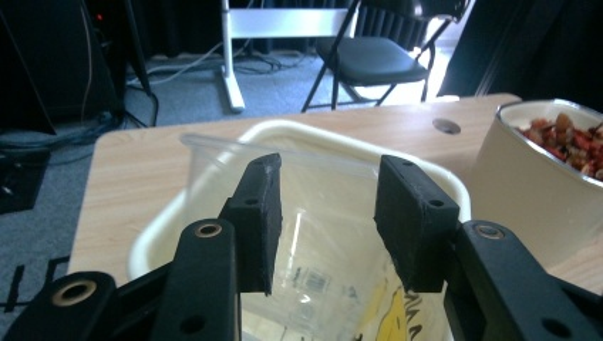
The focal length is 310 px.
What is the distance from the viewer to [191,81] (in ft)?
5.926

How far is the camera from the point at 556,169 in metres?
0.270

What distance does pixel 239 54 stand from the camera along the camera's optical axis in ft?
6.700

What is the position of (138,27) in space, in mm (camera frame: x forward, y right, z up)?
(1781, -947, 834)

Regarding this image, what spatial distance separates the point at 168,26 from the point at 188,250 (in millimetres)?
2110

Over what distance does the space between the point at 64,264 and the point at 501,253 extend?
3.823 ft

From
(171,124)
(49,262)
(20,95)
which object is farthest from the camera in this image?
(171,124)

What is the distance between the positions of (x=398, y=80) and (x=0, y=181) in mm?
1444

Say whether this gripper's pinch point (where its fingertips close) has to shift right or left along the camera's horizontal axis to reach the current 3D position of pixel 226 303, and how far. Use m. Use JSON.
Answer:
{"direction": "left", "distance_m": 0.022}

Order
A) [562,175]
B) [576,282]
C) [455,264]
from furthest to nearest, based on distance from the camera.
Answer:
[576,282]
[562,175]
[455,264]

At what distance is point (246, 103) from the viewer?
1678 mm

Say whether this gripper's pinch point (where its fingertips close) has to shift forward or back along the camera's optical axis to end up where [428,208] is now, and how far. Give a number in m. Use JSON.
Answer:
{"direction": "back", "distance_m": 0.041}

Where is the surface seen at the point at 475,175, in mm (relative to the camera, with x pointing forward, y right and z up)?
(357, 202, -5)

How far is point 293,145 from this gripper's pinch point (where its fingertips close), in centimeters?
13.4

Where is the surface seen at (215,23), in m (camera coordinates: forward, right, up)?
(1.918, -0.538, 0.922)

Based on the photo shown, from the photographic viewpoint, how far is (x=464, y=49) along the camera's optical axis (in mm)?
1388

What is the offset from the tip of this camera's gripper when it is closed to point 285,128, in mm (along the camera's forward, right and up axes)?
(123, -22, 40)

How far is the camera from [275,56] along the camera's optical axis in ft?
7.111

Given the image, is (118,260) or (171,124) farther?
(171,124)

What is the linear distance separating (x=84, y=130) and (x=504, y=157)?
152.8 centimetres

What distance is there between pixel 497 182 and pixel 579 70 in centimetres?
153.4

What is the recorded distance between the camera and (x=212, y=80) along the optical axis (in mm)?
1849

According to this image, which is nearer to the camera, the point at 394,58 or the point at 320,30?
the point at 394,58

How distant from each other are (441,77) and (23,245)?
6.327 ft

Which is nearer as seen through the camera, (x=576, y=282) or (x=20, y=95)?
(x=576, y=282)

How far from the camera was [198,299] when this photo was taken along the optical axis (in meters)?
0.051

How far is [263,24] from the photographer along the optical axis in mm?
1713
